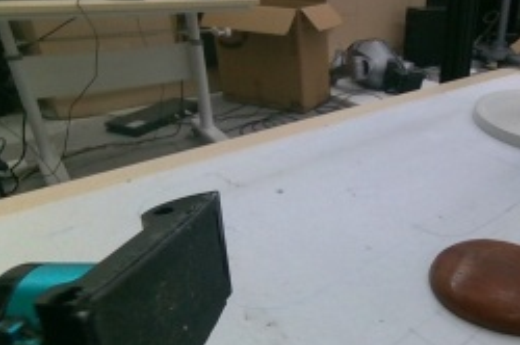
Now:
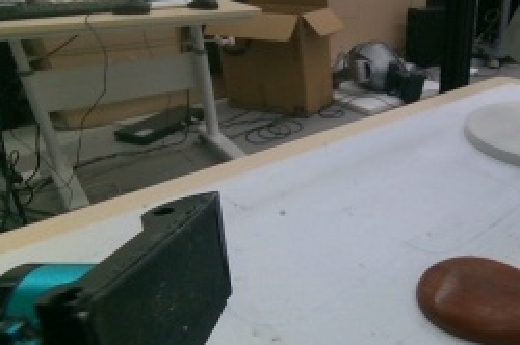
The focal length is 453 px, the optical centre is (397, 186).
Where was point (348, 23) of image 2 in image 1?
[346, 20]
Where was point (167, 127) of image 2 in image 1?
[160, 119]
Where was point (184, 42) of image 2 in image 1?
[179, 32]
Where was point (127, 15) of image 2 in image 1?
[121, 0]
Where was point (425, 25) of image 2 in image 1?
[424, 25]
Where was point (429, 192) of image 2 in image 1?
[438, 174]
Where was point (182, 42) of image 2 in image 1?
[177, 32]
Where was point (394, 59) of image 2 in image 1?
[392, 57]
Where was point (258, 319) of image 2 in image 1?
[252, 301]
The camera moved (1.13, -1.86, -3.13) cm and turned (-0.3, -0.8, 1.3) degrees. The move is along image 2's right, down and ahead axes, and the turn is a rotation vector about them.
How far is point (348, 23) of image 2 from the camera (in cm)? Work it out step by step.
Same point in image 1: (346, 20)
Lens distortion: small
With the camera's turn undone = (346, 20) rotated by (0.3, 0.8, -1.3) degrees = (349, 19)
Shift in y = 19 − 23 = -4 px, too small to triangulate
Depth ≈ 303.9 cm
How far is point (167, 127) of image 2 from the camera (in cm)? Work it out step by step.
Same point in image 1: (160, 119)
Lens distortion: small
With the camera's turn undone = (160, 119) rotated by (0.3, 0.8, -1.3) degrees = (166, 122)
Shift in y = 122 − 127 = -5 px, too small to triangulate
Depth ≈ 211.7 cm
